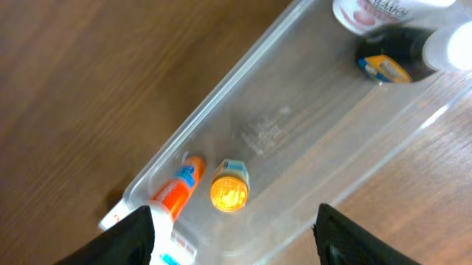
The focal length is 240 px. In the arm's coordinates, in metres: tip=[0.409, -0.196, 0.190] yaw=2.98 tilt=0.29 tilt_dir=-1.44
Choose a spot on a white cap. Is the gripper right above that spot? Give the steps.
White cap: at (448, 45)
Spot straight below the gripper: (249, 132)
Gap right in the image ≈ 0.130 m
Gap up in the image ≈ 0.082 m
Image right, in the arm's axes = (cos(yaw), sin(yaw)) = (cos(2.98), sin(2.98)) = (-0.987, 0.161)
Image up, in the arm's axes = (-sin(yaw), cos(yaw)) = (-0.161, -0.987)
Move = gap right × image right + gap up × image up = 0.130 × (-0.987, 0.161) + 0.082 × (-0.161, -0.987) = (-0.142, -0.060) m
Goal = tip + move = (0.409, -0.196) + (-0.142, -0.060) = (0.267, -0.256) m
Distance to move = √((-0.142)² + (-0.060)²) = 0.154 m
Lined up (within 0.02 m)? 0.154 ≥ 0.02, so no
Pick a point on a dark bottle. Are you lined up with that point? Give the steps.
Dark bottle: at (403, 52)
Spot straight below the gripper: (249, 132)
Gap right in the image ≈ 0.125 m
Gap up in the image ≈ 0.083 m
Image right, in the arm's axes = (cos(yaw), sin(yaw)) = (cos(2.98), sin(2.98)) = (-0.987, 0.161)
Image up, in the arm's axes = (-sin(yaw), cos(yaw)) = (-0.161, -0.987)
Move = gap right × image right + gap up × image up = 0.125 × (-0.987, 0.161) + 0.083 × (-0.161, -0.987) = (-0.137, -0.062) m
Goal = tip + move = (0.409, -0.196) + (-0.137, -0.062) = (0.272, -0.258) m
Distance to move = √((-0.137)² + (-0.062)²) = 0.150 m
Lined up (within 0.02 m)? 0.150 ≥ 0.02, so no
